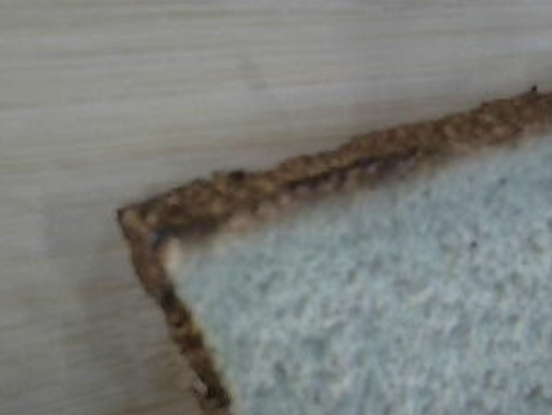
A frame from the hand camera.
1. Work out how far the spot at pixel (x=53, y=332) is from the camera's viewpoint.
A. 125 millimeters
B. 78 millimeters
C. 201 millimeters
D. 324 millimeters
A.
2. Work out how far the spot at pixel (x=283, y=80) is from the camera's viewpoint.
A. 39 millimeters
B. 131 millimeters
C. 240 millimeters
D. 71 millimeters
B.
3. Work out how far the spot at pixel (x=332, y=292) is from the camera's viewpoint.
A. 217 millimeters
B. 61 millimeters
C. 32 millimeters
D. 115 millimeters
D.
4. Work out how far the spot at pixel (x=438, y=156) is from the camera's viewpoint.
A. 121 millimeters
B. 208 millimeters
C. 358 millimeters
A.
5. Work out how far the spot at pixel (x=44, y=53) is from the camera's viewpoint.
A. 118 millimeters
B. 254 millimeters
A.
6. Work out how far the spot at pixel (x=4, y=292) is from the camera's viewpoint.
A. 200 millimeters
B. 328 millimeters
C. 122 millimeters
C.
